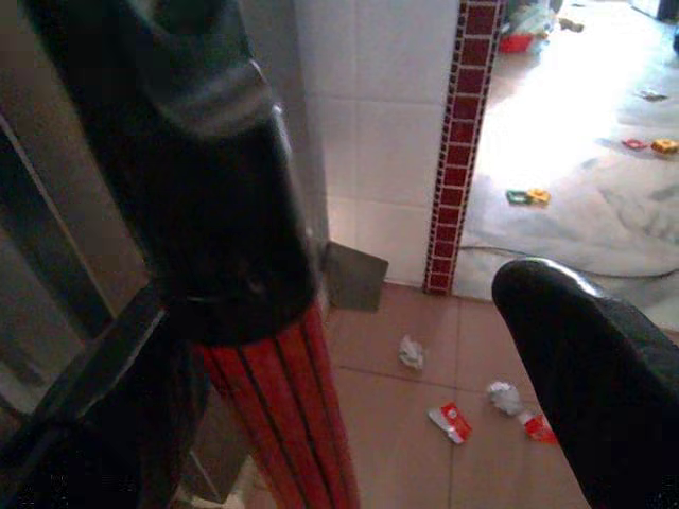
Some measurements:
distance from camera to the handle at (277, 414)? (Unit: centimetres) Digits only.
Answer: 7.4
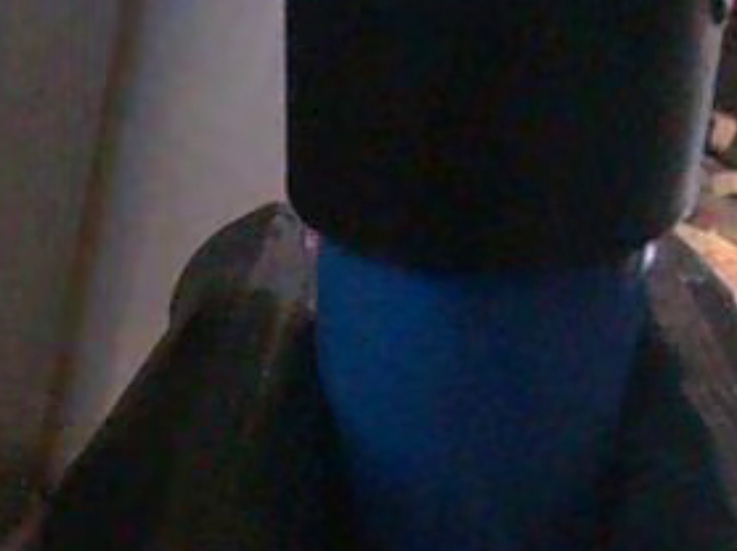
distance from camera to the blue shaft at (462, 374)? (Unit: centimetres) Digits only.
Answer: 6.4
